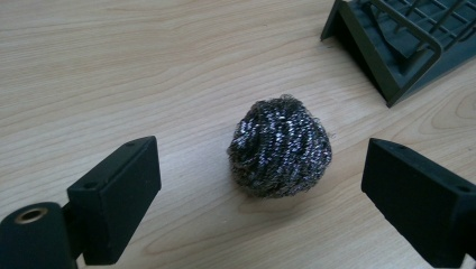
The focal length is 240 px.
I need the width of the scourer seen at column 278, row 147. Answer in centimetres. Roughly is fine. Reply in plain English.
From the image, the width of the scourer seen at column 278, row 147 is estimated at 6 centimetres.
Need depth of the scourer seen at column 278, row 147 from the camera. Answer in centimetres. Roughly is fine. Reply in plain English.
As far as I can tell, the scourer seen at column 278, row 147 is 12 centimetres from the camera.
